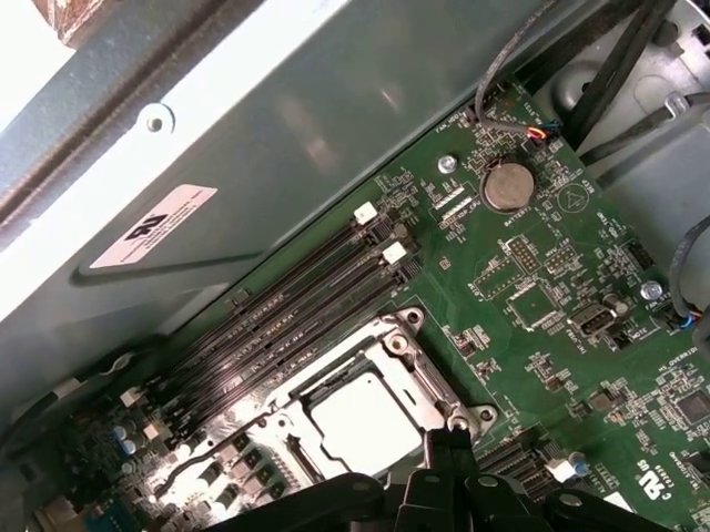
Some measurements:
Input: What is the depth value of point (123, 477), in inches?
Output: 9.4 in or so.
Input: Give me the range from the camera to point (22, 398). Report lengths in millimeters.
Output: The depth is 168 mm.
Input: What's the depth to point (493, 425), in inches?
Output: I'd say 7.8 in.
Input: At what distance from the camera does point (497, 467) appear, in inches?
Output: 7.7 in from the camera.
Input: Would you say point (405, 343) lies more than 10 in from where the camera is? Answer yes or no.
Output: no
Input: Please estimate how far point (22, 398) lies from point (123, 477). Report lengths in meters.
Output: It's about 0.094 m.
